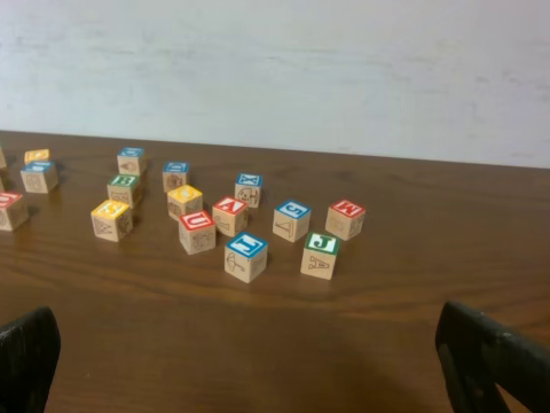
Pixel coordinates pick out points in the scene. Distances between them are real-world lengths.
Straight-line distance, the spot at pixel column 23, row 33 to the spot at pixel column 36, row 48: 1.0 inches.
The spot at pixel column 485, row 339 appears at a camera distance of 3.2 inches.
A straight line from the spot at pixel column 1, row 45 to the spot at pixel column 402, row 341 would be 26.7 inches long.
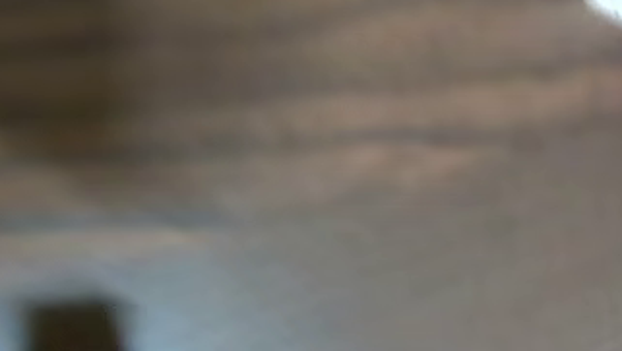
Straight-line distance, the spot at pixel column 53, row 119 to the spot at pixel column 33, row 181: 0.7 inches.
The spot at pixel column 219, row 340 appears at a camera distance of 7.1 inches.
A straight line from the spot at pixel column 506, row 332 to the spot at pixel column 221, row 94 would be 5.0 inches long.
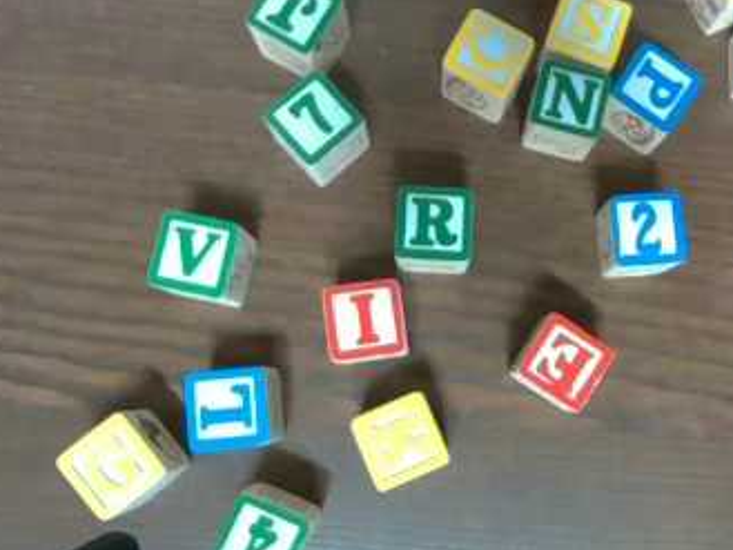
Straight-line distance, the spot at pixel column 174, row 279 to the spot at pixel column 125, row 217: 2.1 inches.
The spot at pixel column 174, row 279 appears at a camera distance of 11.6 inches.
A straight line from the spot at pixel column 624, row 270 to the spot at pixel column 333, row 482 would be 5.9 inches long.
